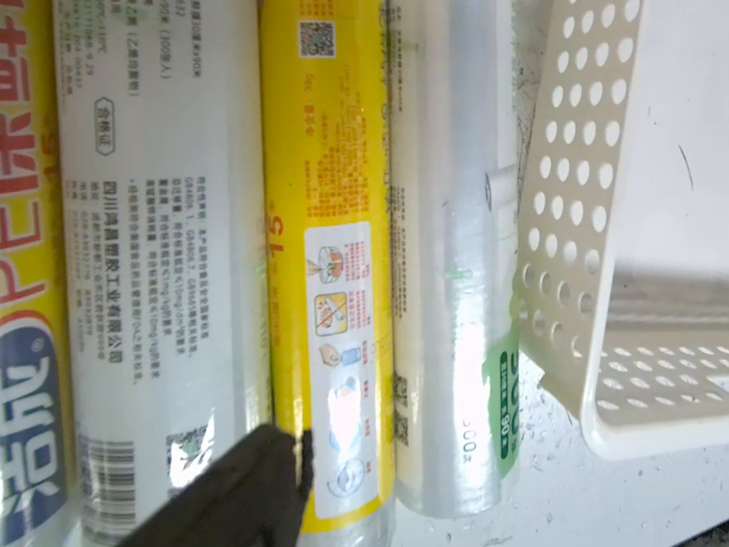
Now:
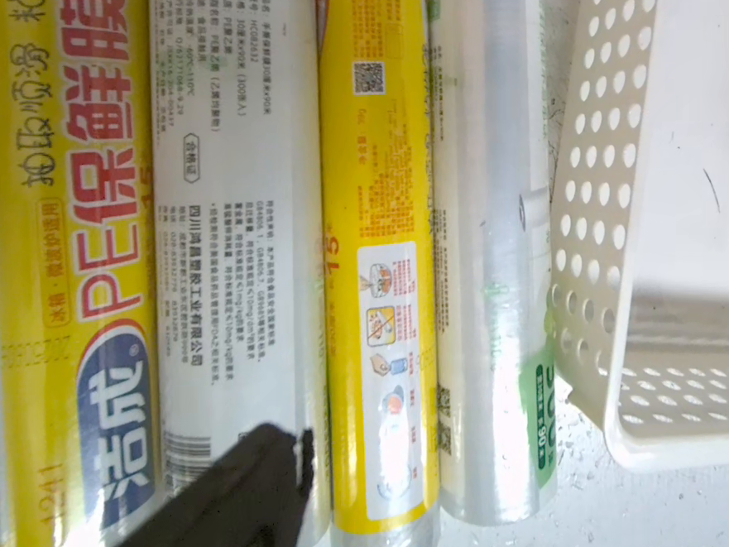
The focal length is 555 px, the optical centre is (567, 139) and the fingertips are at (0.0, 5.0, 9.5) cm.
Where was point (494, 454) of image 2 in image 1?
[455, 445]
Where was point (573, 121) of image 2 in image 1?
[549, 94]
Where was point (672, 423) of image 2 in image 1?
[646, 407]
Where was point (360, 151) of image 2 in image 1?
[307, 122]
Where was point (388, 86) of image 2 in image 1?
[340, 49]
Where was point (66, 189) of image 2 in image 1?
out of view
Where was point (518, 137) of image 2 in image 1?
[485, 110]
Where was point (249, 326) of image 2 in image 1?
[178, 318]
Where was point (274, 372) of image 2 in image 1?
[208, 368]
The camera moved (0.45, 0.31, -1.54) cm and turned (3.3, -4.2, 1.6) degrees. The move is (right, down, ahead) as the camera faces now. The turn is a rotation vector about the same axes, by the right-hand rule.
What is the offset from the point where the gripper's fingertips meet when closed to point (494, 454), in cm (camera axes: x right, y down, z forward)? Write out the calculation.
In image 1: (455, 445)
Lens distortion: small
With the camera's turn undone = (455, 445) rotated by (-3.3, 4.2, -1.6) degrees = (503, 487)
Parallax in y = 487 − 454 = 33 px
Pixels from centre = 487 − 139 = 348 px
Depth = (focal length × move down − pixels from centre × move ahead) ÷ parallax = (555 × 0.31 − 348 × (-1.54)) ÷ 33 = (172.05 − (-535.92)) ÷ 33 = 707.97 ÷ 33 = 21.5 cm
Right of the camera ≈ -2.8 cm
Down from the camera ≈ 11.4 cm
Offset = (right, down, depth) − fingertips = (-2.8, 11.4, 21.5) − (0.0, 5.0, 9.5) = (-2.8, 6.4, 12.0) cm
Is that point where the fingertips would close? no
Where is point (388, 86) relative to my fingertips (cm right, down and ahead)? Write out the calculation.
In image 1: (340, 49)
Lens distortion: small
With the camera's turn undone = (340, 49) rotated by (-3.3, 4.2, -1.6) degrees = (386, 89)
Parallax in y = 89 − 86 = 3 px, too small to triangulate
Depth ≈ 19.9 cm
Right of the camera = (x − centre x) × depth ÷ focal length = (388 − 567) × 19.9 ÷ 555 = -6.4 cm
Down from the camera = (y − centre y) × depth ÷ focal length = (86 − 139) × 19.9 ÷ 555 = -1.9 cm
Offset = (right, down, depth) − fingertips = (-6.4, -1.9, 19.9) − (0.0, 5.0, 9.5) = (-6.4, -6.9, 10.4) cm
Is that point where the fingertips would close? no
